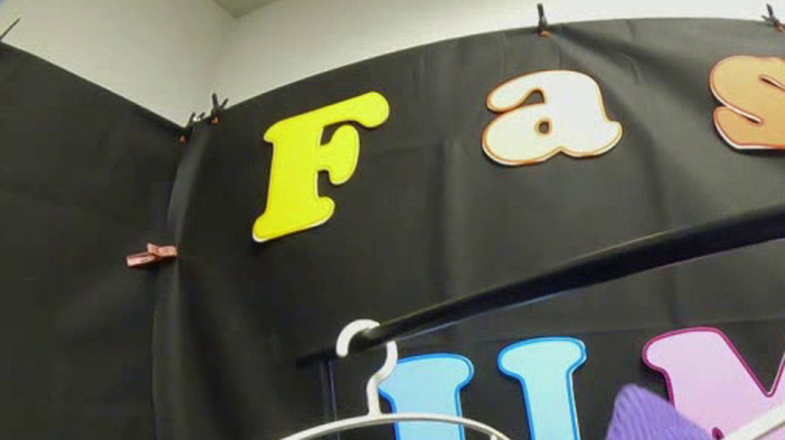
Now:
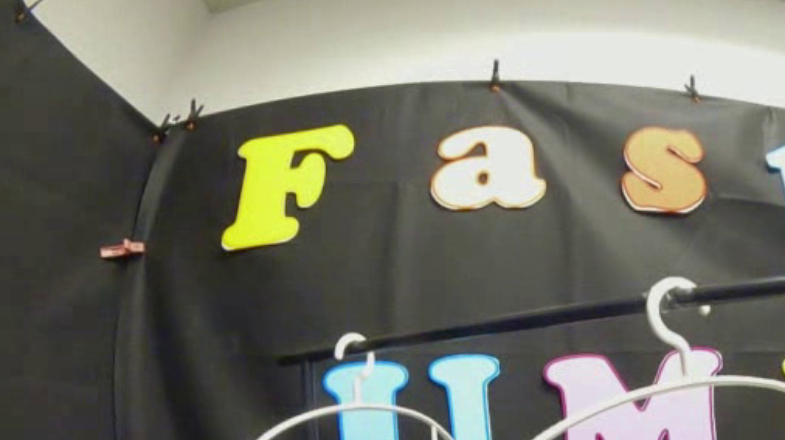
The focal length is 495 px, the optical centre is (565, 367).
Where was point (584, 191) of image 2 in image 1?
[668, 131]
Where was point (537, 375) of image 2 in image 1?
[634, 358]
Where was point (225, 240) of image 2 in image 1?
[256, 232]
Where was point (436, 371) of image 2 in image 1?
[507, 361]
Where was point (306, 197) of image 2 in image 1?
[340, 173]
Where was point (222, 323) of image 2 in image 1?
[260, 323]
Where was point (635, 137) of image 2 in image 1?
[720, 66]
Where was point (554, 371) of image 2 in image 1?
[655, 351]
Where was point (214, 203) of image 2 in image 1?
[242, 194]
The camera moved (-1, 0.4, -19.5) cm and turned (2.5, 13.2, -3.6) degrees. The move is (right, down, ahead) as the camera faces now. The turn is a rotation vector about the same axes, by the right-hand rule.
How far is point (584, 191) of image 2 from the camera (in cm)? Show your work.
In image 1: (668, 131)
Lens distortion: too large to triangulate
Depth by eye ≈ 97.7 cm
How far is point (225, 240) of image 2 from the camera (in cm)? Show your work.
In image 1: (256, 232)
Lens distortion: too large to triangulate
Depth by eye ≈ 82.0 cm
